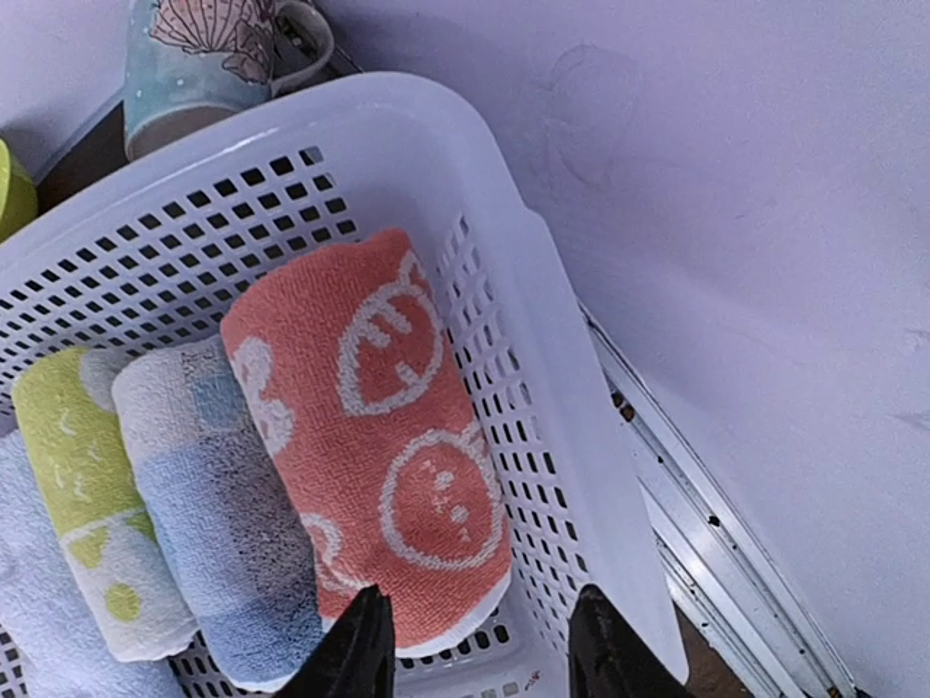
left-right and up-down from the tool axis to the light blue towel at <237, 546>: left by 9 centimetres; down by 4 centimetres
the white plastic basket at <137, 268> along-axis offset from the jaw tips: 9 centimetres
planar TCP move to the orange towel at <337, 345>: left by 4 centimetres; up by 3 centimetres
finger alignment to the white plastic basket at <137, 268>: left by 13 centimetres; up by 5 centimetres
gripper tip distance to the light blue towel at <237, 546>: 11 centimetres
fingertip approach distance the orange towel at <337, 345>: 7 centimetres
